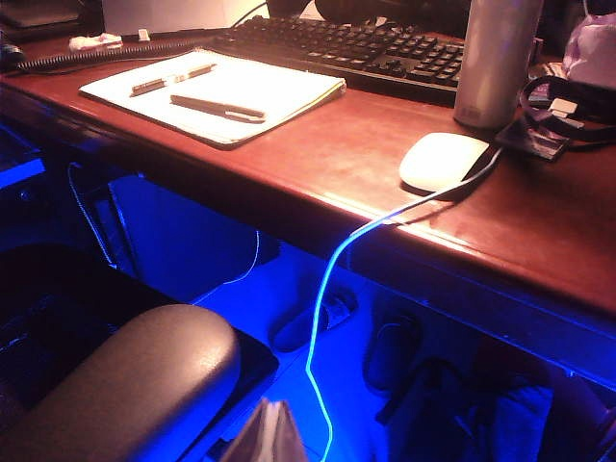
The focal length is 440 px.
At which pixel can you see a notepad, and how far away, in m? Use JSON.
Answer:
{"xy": [217, 93], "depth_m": 0.565}

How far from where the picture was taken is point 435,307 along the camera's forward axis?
1.126 ft

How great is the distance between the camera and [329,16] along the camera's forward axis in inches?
31.20

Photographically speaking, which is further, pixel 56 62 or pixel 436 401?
pixel 436 401

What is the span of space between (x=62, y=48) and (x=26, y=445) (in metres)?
0.753

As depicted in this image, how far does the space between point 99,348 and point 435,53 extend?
0.546 metres

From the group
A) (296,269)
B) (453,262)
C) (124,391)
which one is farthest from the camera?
(296,269)

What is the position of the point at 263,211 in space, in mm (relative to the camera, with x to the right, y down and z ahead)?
(-50, -20, 413)

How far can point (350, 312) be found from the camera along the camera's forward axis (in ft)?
4.137

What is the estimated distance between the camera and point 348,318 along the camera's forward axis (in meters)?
1.266

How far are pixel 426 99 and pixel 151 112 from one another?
338mm

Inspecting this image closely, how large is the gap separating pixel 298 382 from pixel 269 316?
23.2 cm

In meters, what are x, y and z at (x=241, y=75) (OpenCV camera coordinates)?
(-0.107, -0.223, 0.623)

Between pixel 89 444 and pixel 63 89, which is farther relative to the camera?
pixel 63 89

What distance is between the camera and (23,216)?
0.866 metres

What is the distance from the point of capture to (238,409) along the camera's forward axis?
48.6 centimetres

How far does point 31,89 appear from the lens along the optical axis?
629mm

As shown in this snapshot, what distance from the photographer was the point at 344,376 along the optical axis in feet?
3.650
